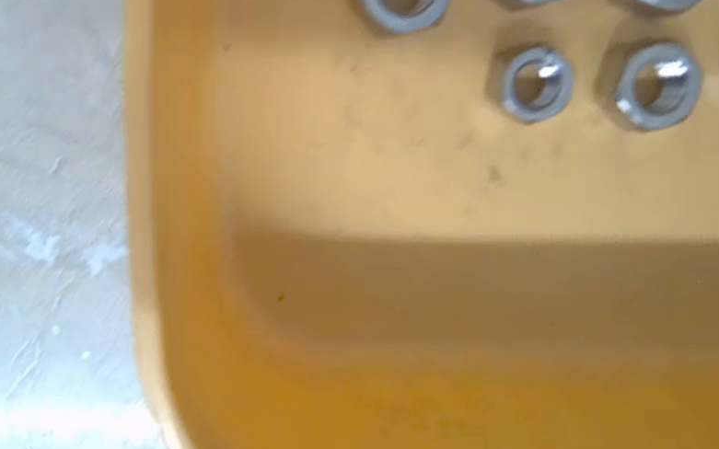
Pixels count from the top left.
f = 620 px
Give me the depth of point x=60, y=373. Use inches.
Depth: 7.4in.
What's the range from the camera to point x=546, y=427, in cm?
Close to 19.1cm.
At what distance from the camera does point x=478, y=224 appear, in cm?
19.9cm, roughly.
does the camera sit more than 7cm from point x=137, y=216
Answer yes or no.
Yes
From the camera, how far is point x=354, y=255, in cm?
19.4cm or so.
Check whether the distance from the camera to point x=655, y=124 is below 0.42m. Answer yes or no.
Yes
